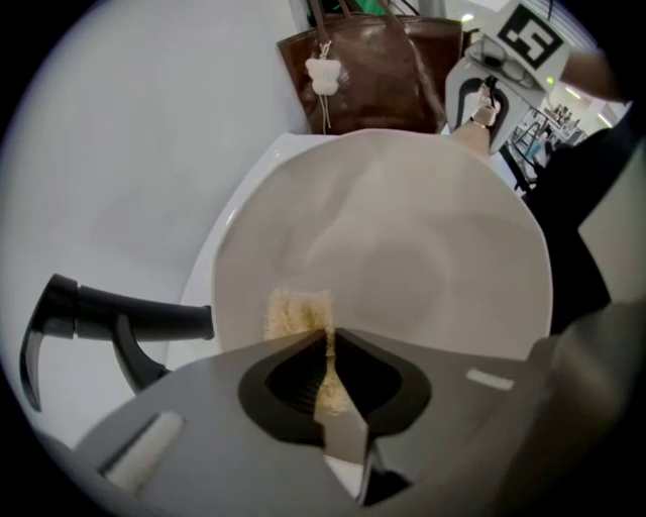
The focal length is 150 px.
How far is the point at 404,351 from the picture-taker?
70mm

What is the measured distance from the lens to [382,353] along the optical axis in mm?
71

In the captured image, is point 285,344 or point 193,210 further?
point 193,210

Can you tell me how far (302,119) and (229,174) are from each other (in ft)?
0.88

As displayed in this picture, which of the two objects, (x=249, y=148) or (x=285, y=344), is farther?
(x=249, y=148)

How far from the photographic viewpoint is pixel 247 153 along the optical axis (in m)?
0.23

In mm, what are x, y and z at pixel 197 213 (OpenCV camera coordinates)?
(-199, -67, 188)

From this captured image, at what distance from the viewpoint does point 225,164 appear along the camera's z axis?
204mm

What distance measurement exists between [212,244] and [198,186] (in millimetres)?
93

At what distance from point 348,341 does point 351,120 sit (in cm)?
40.7

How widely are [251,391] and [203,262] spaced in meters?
0.23

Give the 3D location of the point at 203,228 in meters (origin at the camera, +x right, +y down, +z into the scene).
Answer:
(-0.200, -0.046, 0.206)

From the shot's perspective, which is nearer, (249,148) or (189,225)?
(189,225)

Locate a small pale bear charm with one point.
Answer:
[325,76]

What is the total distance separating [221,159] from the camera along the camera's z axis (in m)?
0.19

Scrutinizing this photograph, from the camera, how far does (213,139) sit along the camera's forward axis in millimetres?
165

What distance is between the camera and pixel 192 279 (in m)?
0.20

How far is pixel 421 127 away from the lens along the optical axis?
0.23 m
